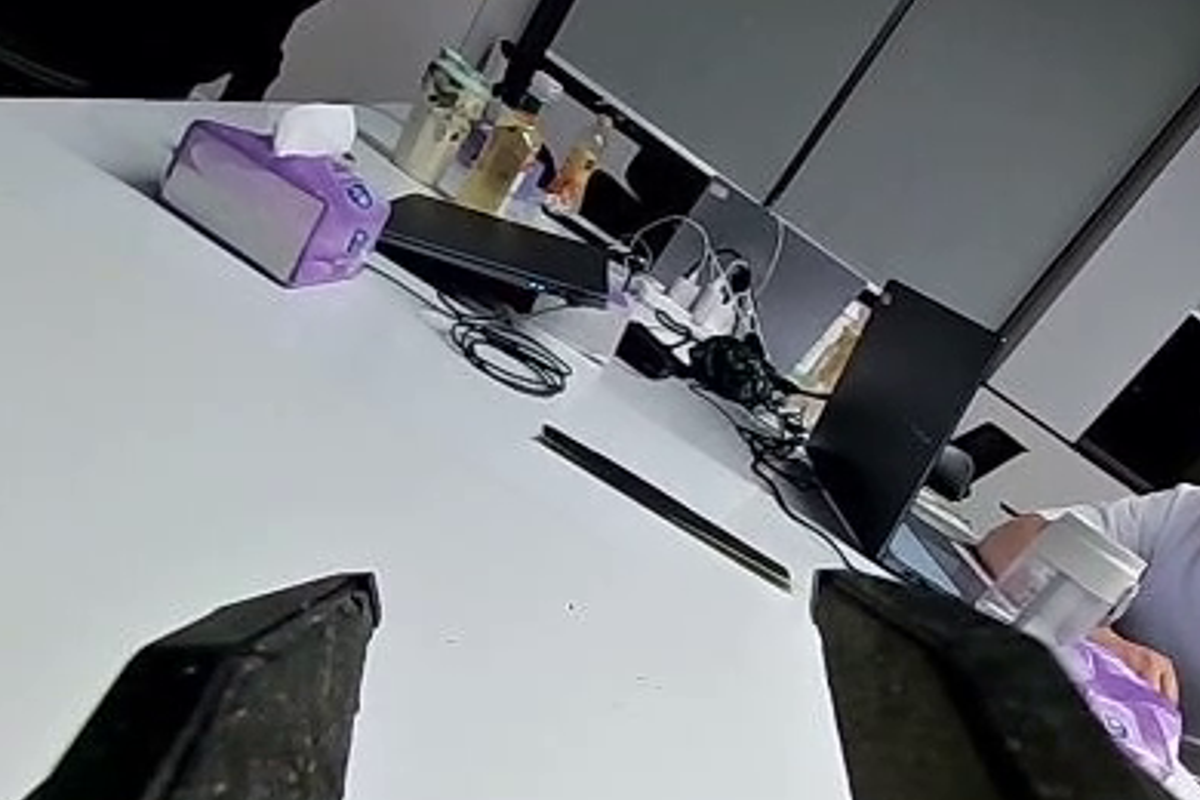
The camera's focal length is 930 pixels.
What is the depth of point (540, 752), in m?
0.324
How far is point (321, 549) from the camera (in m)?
0.350
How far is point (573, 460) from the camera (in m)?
0.613
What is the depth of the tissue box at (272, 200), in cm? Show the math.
Real size ≈ 6.4 cm
Endpoints: (244, 257), (294, 158)
Size in the image = sqrt((294 - 244)^2 + (257 - 158)^2) = 111 px
Distance from the camera = focal length * real size / size in the image = 930 * 6.4 / 111 = 53.6 cm
